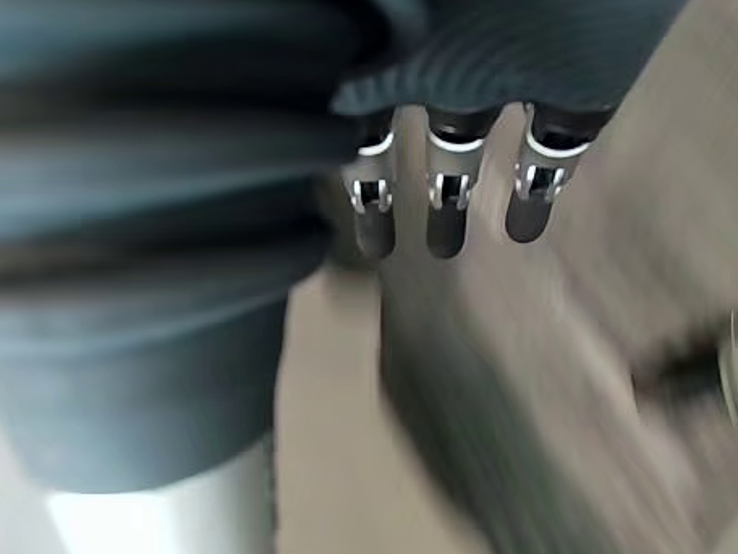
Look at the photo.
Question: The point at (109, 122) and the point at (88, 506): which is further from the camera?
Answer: point at (88, 506)

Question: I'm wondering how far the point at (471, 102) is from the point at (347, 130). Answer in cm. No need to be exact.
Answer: 4

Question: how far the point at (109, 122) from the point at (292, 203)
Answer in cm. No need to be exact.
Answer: 2

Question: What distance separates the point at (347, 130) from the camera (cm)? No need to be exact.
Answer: 6

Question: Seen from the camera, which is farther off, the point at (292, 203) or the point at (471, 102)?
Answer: point at (471, 102)

